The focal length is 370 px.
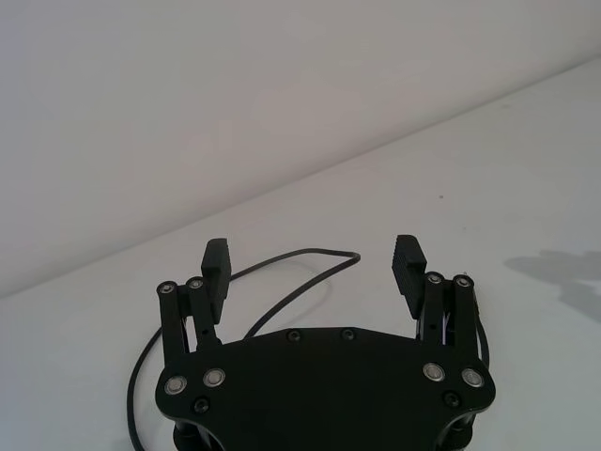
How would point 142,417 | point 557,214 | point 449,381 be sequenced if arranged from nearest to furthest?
point 449,381 < point 142,417 < point 557,214

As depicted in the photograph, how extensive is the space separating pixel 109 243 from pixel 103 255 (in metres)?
0.02

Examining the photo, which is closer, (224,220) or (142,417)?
(142,417)

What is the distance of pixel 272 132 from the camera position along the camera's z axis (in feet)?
1.82

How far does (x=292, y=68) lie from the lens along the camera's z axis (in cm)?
53.5

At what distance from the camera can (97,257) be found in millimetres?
500

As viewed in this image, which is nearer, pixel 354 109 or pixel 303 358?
pixel 303 358

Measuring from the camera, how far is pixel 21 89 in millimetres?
409

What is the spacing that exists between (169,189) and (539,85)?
0.79 m

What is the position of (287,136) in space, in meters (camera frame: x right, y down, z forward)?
(-0.018, -0.139, 0.568)

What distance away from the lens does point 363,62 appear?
22.95 inches

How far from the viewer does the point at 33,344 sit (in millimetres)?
450

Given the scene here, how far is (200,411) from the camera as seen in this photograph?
109 millimetres

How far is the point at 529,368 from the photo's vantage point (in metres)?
0.31

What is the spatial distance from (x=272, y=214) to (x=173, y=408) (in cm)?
48.4

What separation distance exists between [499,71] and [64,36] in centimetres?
73.3

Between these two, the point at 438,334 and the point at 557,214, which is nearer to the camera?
the point at 438,334

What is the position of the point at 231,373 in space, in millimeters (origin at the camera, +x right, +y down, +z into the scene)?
(-22, 47, 117)

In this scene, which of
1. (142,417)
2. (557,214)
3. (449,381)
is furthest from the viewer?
(557,214)

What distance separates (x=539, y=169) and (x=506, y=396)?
38.8 centimetres

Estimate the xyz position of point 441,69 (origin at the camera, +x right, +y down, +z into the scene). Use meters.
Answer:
(0.255, -0.283, 0.657)

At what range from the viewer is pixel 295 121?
0.57m

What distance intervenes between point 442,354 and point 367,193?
474 millimetres
